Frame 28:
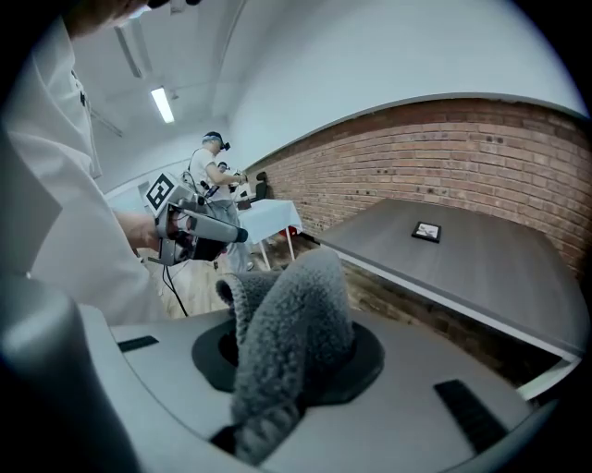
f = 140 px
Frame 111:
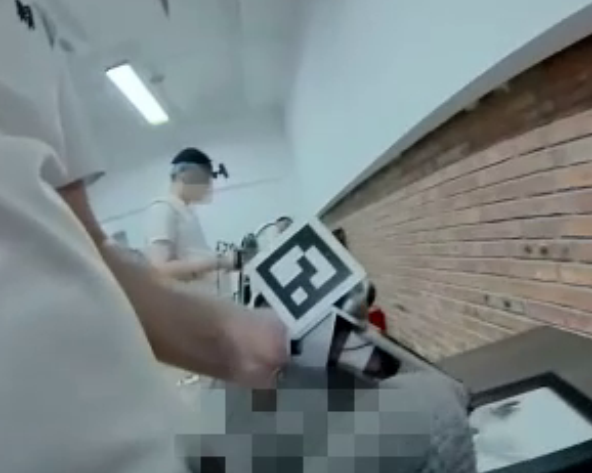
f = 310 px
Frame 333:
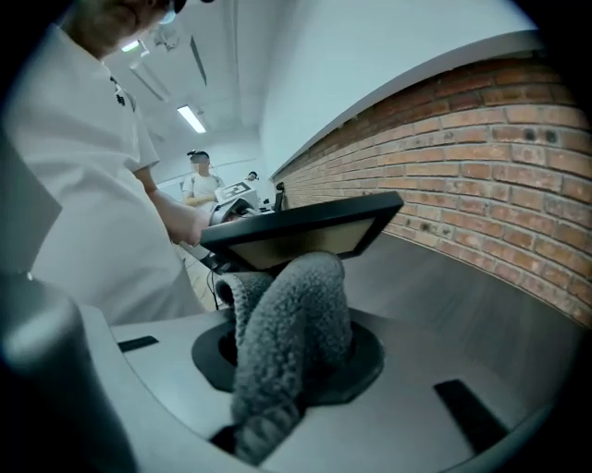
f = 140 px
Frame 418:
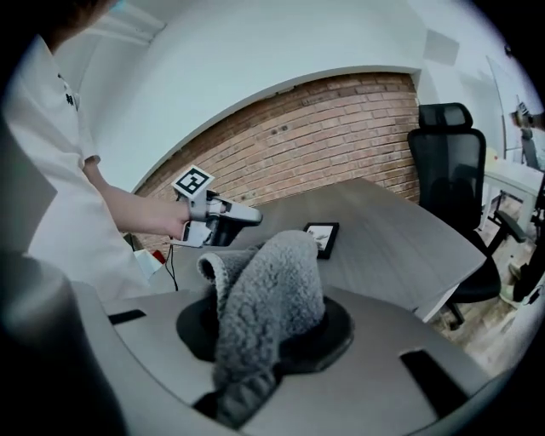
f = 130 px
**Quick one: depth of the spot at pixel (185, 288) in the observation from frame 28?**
1.68 m

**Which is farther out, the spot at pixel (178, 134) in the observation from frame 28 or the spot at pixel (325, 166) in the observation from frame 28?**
the spot at pixel (178, 134) in the observation from frame 28

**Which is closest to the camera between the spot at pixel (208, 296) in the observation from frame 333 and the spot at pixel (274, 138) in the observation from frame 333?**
the spot at pixel (208, 296) in the observation from frame 333

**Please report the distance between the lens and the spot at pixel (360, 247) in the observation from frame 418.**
0.30 m

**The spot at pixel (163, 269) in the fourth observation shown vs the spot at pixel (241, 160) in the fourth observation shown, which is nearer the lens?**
the spot at pixel (163, 269) in the fourth observation shown

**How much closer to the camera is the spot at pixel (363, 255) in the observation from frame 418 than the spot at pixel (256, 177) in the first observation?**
2.58 m

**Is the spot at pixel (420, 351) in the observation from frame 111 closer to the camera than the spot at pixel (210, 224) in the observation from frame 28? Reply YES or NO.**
NO

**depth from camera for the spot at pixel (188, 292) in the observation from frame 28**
1.60 m

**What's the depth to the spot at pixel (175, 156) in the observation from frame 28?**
2.63 m

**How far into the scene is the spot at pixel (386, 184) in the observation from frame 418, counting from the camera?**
0.75 m

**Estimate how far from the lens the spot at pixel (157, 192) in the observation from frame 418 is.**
1.21 m

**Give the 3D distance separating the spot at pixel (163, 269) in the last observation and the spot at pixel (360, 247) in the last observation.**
0.90 m

